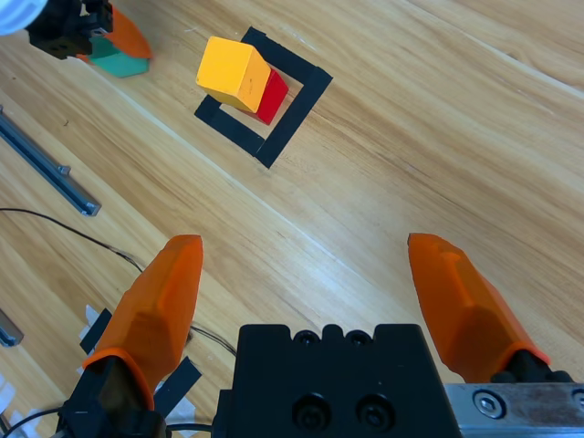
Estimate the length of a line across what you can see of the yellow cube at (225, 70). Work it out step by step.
Actual size ~ 5.5 cm
Opposite edges: (201, 63), (268, 85)
Apparent size = sqrt((268 - 201)**2 + (85 - 63)**2) = 71 px
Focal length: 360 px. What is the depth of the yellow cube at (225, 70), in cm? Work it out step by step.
Distance = focal length * actual size / apparent size = 360 * 5.5 / 71 = 27.9 cm
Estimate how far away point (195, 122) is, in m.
0.364
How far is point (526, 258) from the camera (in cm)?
28.0
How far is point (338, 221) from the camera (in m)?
0.322
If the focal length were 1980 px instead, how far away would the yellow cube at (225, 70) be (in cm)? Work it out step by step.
Distance = focal length * actual size / apparent size = 1980 * 5.5 / 71 = 153.4 cm
